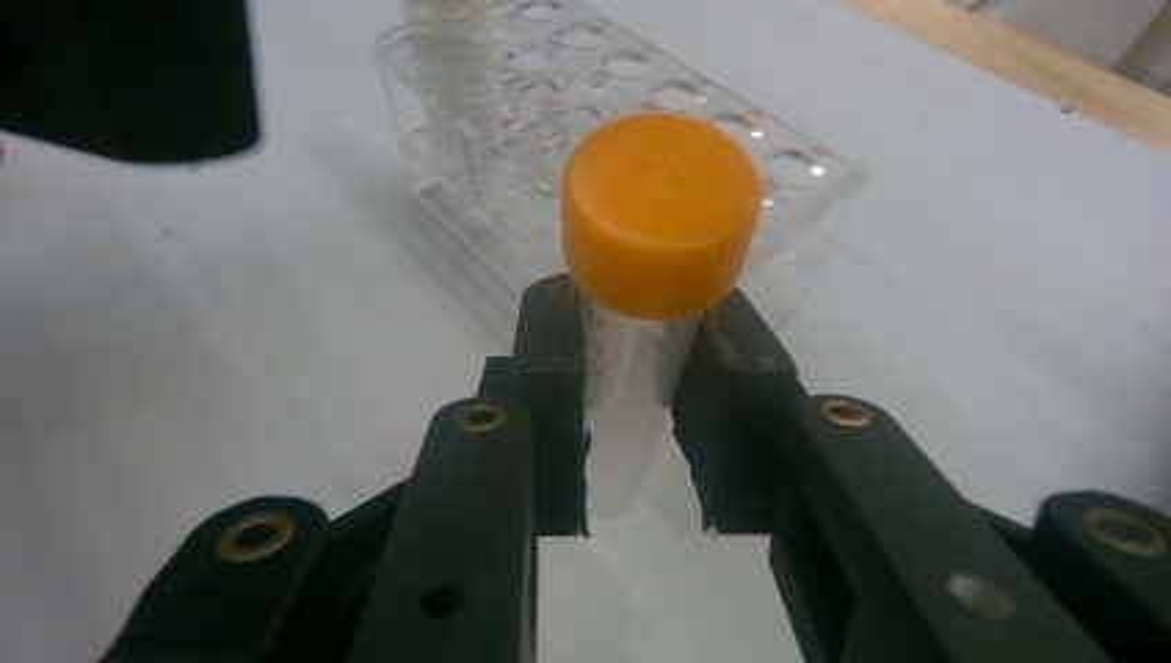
1. open gripper how much for the ribbed orange screw cap seen at (661,186)?
(1) 0.01 m
(2) 0.02 m
2
2. Can you tell how far the ribbed orange screw cap seen at (661,186) is from the camera?
(1) 0.03 m
(2) 0.01 m
(3) 0.02 m
(4) 0.06 m
4
